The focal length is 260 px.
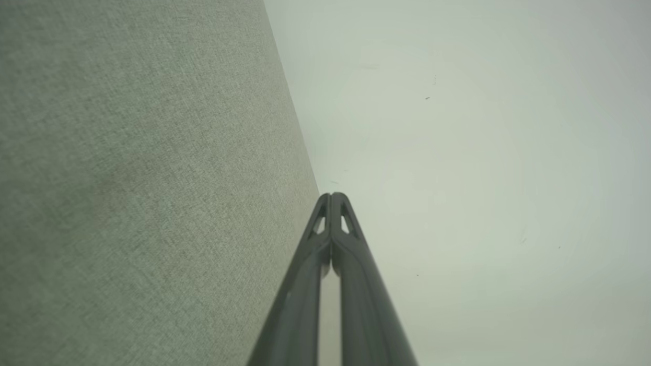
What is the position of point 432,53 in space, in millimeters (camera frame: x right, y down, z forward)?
(182, -221, 431)

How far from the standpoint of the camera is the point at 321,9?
1.399 ft

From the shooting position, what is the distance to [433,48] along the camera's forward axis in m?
0.428

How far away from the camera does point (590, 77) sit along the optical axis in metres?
0.400

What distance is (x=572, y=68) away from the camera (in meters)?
0.403

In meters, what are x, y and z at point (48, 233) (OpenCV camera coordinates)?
(-0.133, 0.024, 0.115)

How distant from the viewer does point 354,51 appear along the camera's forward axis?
44.2 centimetres

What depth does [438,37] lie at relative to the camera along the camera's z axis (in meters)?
0.422

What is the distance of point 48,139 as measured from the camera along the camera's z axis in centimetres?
11.6

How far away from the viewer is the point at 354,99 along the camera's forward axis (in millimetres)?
486

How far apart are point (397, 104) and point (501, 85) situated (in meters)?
0.180

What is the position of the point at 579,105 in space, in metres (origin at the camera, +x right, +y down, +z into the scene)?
(0.445, -0.137, 0.421)

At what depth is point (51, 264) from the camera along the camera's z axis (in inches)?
4.36

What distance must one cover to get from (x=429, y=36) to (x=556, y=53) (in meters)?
0.213
